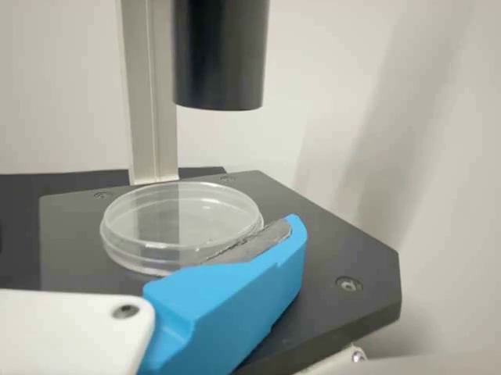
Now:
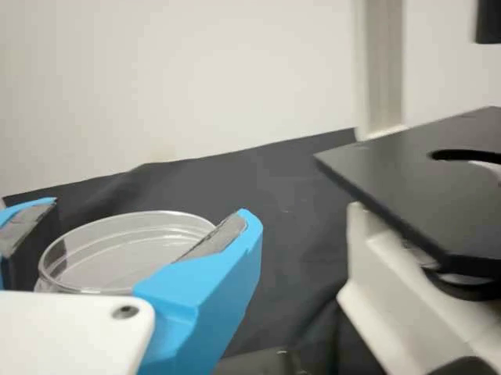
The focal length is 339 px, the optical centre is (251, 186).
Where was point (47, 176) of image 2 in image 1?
out of view
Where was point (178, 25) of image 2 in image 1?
out of view
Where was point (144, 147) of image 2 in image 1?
out of view
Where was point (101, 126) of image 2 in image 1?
out of view
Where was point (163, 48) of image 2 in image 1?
out of view
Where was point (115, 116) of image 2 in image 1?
out of view
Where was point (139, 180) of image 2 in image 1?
out of view
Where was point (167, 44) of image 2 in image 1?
out of view
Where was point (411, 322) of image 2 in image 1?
out of view
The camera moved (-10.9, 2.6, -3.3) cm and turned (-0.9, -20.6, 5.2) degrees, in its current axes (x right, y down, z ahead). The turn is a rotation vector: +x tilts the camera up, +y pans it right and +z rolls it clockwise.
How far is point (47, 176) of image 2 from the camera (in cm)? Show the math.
Match in image 1: out of view, so can't triangulate
Depth ≈ 95.6 cm
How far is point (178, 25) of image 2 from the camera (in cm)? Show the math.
Match in image 1: out of view, so can't triangulate
Depth ≈ 79.6 cm
